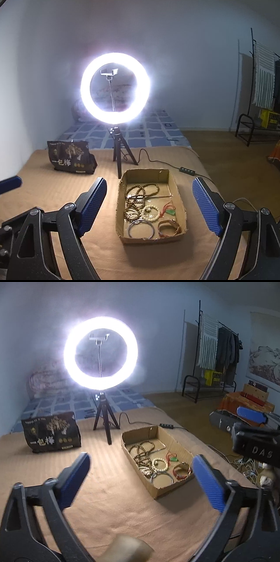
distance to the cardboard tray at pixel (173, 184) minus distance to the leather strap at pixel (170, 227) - 11 centimeters
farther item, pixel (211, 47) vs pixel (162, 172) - pixel (211, 47)
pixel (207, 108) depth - 172 centimeters
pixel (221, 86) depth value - 157 centimeters
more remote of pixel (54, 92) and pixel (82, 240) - pixel (54, 92)
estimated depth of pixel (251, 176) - 87 centimeters
